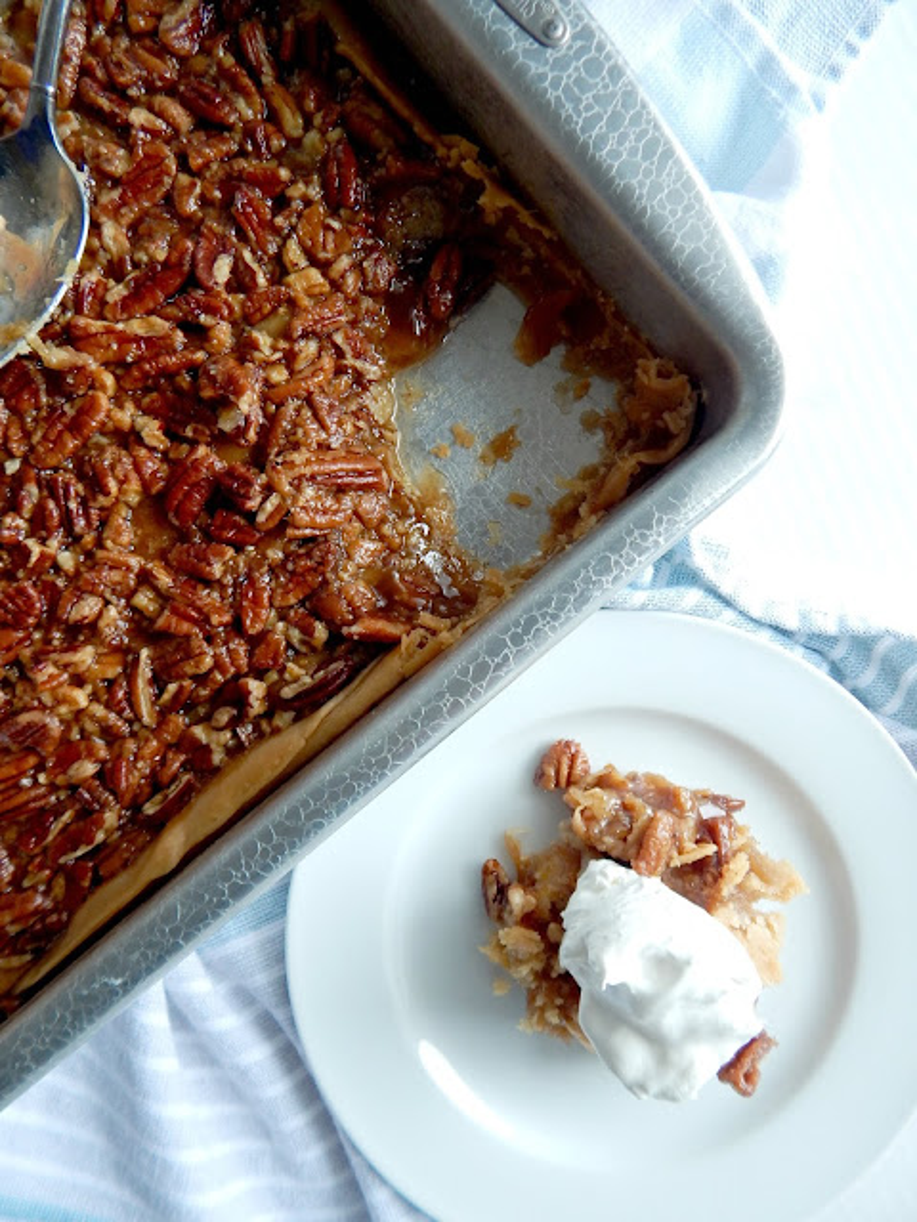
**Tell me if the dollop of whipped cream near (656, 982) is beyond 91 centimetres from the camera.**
No.

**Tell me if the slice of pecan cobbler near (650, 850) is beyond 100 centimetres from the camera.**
No.

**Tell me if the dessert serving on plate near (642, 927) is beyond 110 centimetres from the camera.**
No.

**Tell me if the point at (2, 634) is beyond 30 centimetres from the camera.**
Yes.

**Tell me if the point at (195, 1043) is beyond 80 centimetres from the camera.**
No.

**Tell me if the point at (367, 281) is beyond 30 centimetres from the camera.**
Yes.

